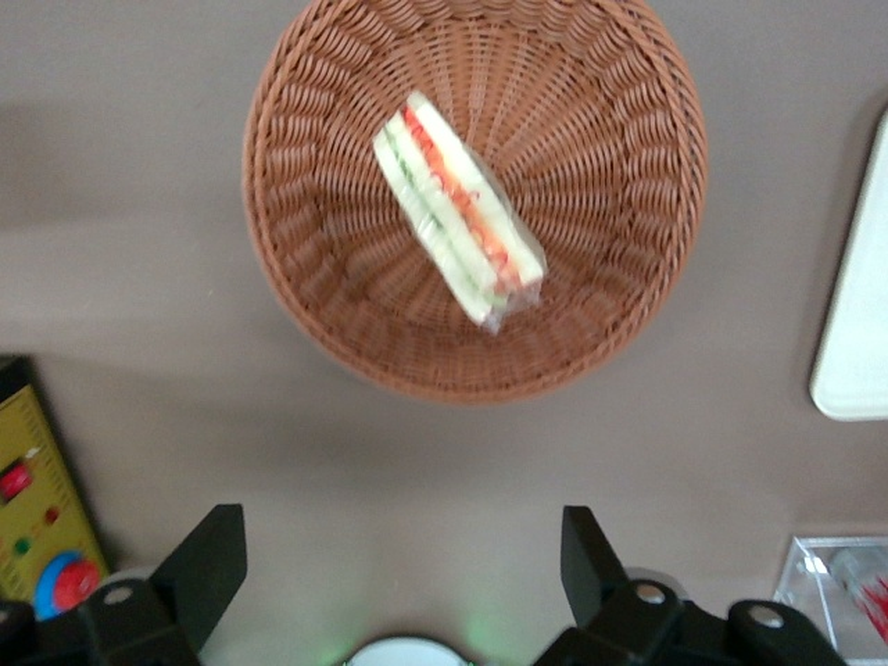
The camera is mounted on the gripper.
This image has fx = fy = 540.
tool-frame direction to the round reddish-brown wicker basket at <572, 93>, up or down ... up
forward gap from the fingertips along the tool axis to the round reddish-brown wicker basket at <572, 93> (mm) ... 217
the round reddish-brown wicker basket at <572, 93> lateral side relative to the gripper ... right
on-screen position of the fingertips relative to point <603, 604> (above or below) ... above
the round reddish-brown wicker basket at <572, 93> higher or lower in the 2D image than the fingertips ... higher
